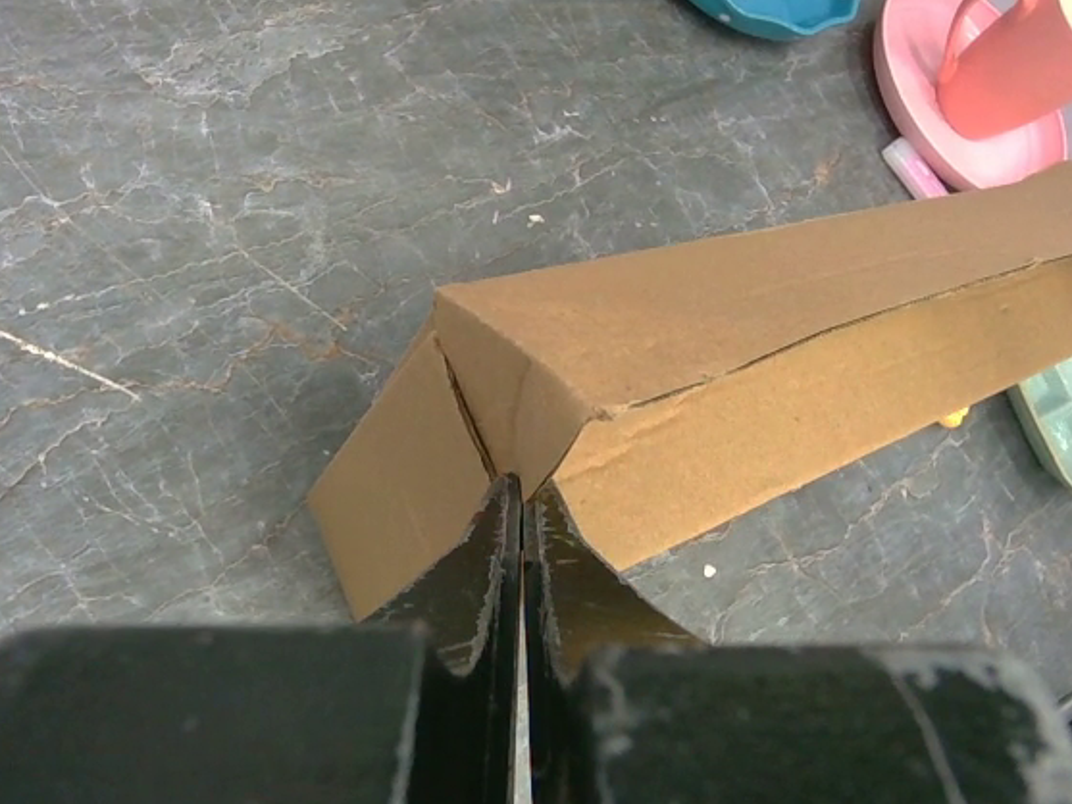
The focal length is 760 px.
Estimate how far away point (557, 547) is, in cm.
10.5
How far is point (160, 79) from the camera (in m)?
0.334
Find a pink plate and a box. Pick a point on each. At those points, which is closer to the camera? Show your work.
Pink plate: at (917, 14), depth ≈ 57.2 cm
Box: at (686, 381), depth ≈ 12.4 cm
Compare the depths: 12.4 < 57.2
Closer to the camera: box
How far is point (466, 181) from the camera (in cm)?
38.6
